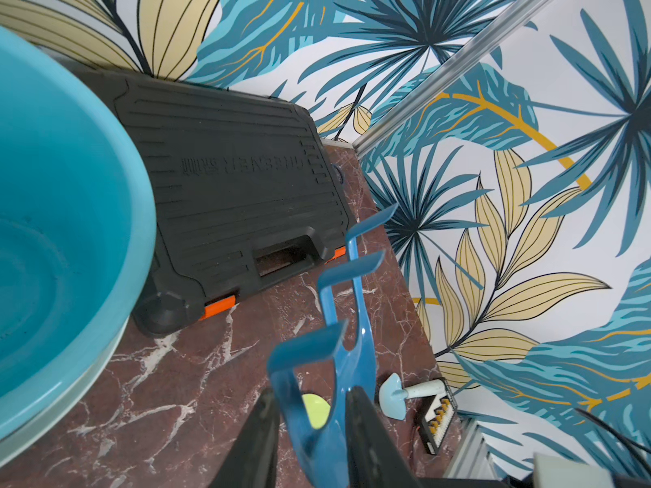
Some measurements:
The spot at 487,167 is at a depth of 0.616 m.
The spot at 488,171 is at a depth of 0.615 m.
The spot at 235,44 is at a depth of 0.379 m.
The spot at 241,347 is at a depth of 0.362 m.
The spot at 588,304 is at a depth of 0.543 m.
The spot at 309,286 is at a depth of 0.481 m.
